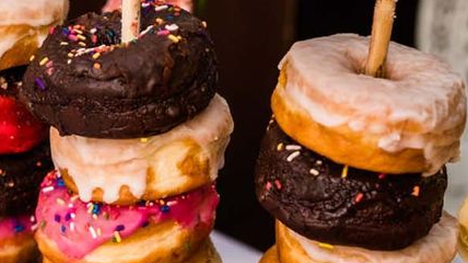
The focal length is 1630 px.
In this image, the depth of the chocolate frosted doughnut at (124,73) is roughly 715 mm.
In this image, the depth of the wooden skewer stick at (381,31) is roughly 717 mm.
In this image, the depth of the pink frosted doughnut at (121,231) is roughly 758 mm.
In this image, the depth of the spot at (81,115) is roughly 726 mm.
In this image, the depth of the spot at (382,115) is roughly 698 mm.
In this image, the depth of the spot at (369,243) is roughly 725 mm.
